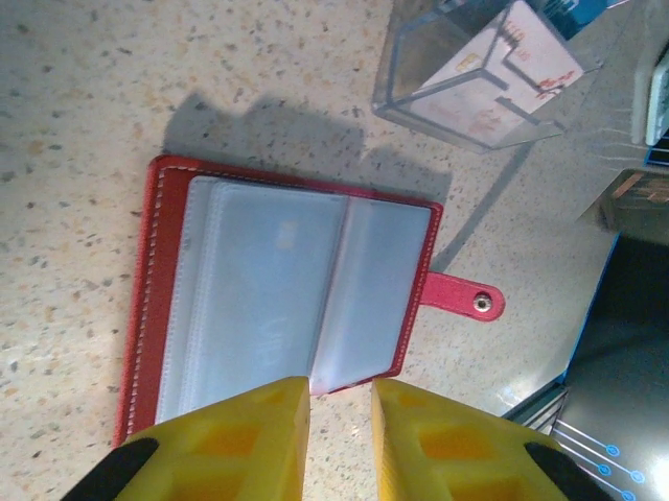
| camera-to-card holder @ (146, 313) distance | 0.124 meters |
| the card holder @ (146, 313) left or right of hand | left |
